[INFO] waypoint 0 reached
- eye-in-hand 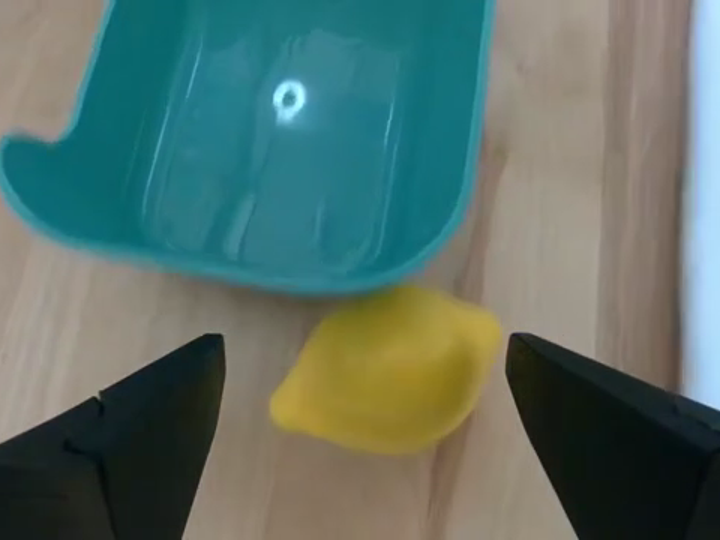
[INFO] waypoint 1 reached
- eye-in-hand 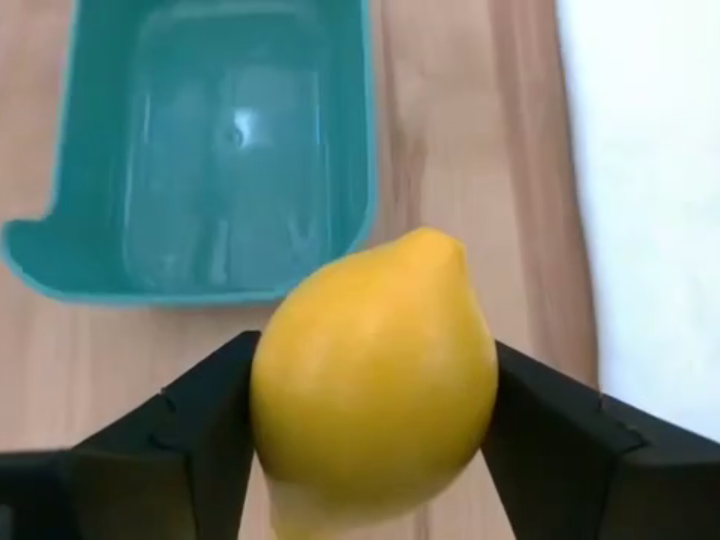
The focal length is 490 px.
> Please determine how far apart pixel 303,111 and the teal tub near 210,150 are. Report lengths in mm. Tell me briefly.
Straight line: 41 millimeters.
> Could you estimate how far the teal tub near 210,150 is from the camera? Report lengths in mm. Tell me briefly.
Depth: 191 millimeters.
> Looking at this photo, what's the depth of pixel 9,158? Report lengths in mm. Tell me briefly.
About 190 millimeters from the camera.
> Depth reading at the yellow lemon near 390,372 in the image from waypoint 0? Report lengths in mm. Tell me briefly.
Looks like 123 millimeters.
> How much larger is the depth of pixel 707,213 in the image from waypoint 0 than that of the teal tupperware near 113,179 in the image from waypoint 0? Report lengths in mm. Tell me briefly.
Around 24 millimeters deeper.
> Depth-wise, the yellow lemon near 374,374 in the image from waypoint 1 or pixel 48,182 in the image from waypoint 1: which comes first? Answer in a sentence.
The yellow lemon near 374,374 in the image from waypoint 1 is closer.
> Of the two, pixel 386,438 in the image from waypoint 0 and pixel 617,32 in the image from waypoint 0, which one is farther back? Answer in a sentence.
I think pixel 617,32 in the image from waypoint 0.
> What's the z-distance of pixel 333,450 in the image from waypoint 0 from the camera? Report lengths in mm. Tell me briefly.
143 millimeters or so.
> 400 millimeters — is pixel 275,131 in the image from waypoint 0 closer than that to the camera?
yes
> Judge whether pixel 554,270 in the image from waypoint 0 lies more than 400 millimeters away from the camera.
no
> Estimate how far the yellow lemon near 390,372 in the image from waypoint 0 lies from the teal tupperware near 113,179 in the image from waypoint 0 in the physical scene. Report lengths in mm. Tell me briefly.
About 98 millimeters.
